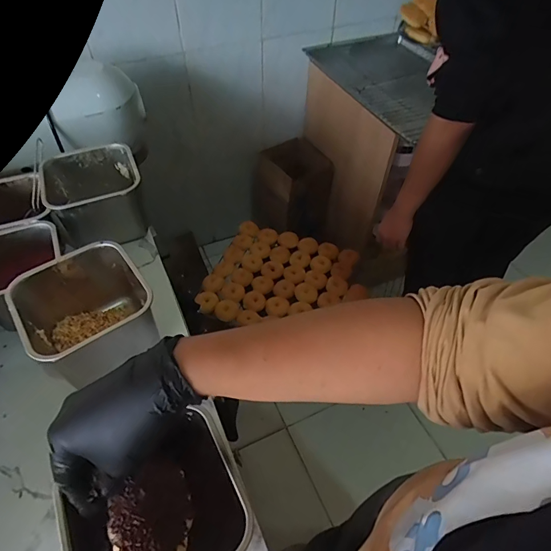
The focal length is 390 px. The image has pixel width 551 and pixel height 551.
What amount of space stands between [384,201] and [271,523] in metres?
1.084

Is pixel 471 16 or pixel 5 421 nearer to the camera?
pixel 5 421

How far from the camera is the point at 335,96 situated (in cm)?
125.6

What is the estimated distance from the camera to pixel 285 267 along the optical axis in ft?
4.276

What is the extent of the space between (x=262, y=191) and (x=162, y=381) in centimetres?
132.1

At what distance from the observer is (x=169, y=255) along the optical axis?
158.1cm

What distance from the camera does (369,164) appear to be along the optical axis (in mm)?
1321

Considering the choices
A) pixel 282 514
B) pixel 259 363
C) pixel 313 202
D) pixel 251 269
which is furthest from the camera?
pixel 313 202

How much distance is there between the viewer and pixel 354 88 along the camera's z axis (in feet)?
3.873

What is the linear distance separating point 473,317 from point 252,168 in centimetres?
126.5

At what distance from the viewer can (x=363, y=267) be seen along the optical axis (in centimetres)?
156.2

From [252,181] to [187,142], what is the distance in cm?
27.1

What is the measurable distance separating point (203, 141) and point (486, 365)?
128.0 centimetres

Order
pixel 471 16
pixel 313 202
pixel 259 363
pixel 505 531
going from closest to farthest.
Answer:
pixel 505 531
pixel 259 363
pixel 471 16
pixel 313 202

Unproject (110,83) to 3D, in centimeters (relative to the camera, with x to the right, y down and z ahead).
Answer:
(-37.1, -43.1, 88.3)

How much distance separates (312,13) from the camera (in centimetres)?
125.6

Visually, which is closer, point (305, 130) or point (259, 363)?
point (259, 363)

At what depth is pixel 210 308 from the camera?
1.193m

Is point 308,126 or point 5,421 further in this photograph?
point 308,126

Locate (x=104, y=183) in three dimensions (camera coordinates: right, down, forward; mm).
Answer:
(-293, -158, 672)

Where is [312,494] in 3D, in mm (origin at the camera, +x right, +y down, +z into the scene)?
(108, 641, 1150)

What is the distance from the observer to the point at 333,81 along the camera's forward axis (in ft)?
4.029

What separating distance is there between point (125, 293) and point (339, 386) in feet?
1.296
